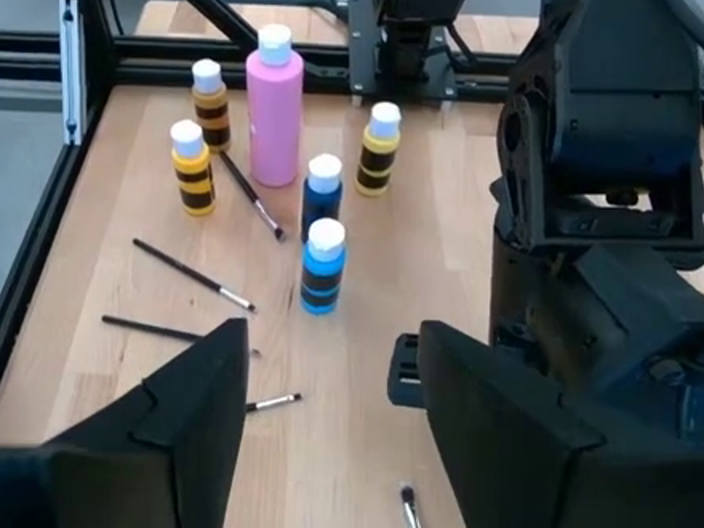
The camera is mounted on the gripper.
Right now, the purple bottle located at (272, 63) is 37.2cm from the gripper tips.
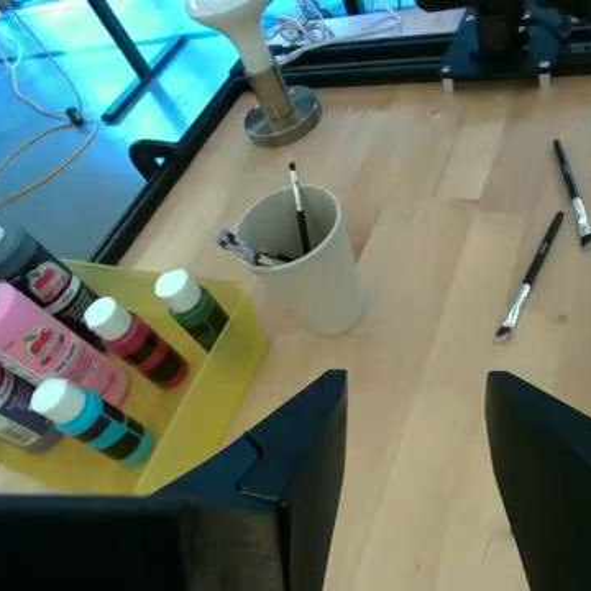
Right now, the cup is 27.9cm from the gripper tips.
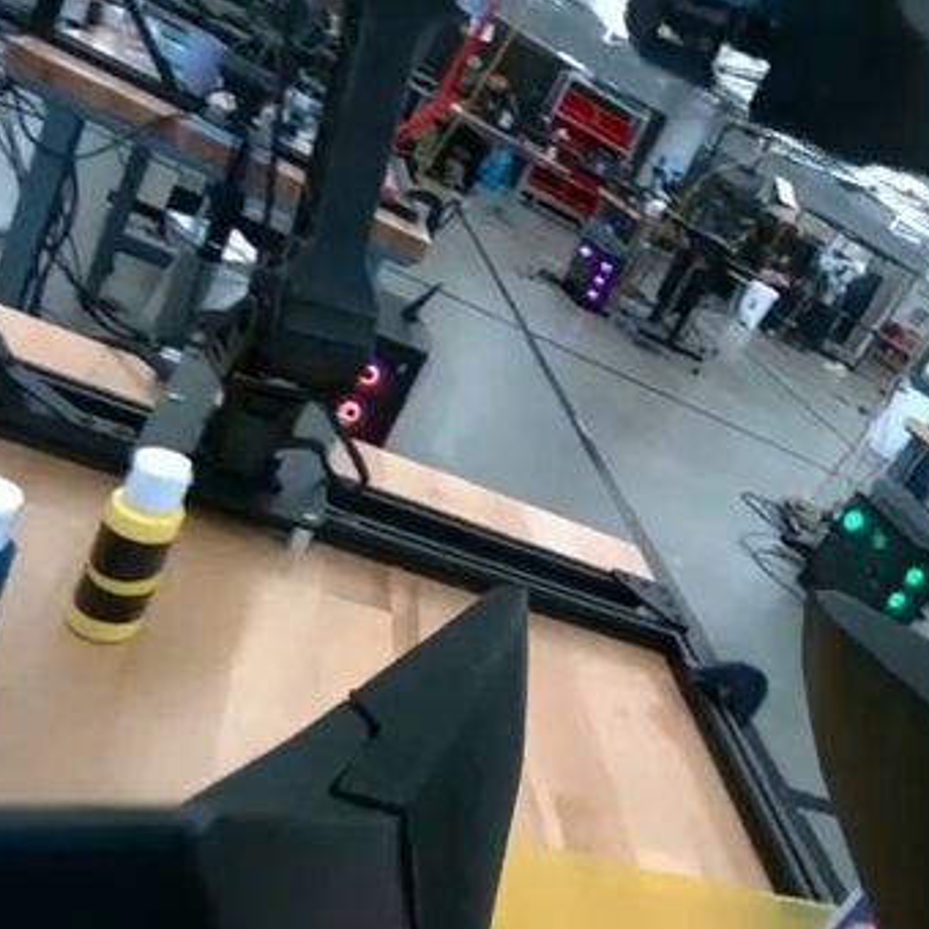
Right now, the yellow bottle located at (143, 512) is 37.9cm from the gripper tips.
